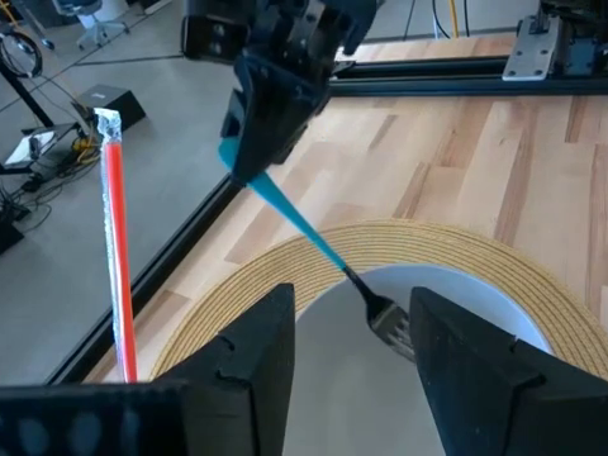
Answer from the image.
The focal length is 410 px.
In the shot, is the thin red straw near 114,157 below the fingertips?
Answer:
no
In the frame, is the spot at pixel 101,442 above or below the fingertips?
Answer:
below
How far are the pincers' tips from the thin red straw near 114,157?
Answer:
about 12.7 cm
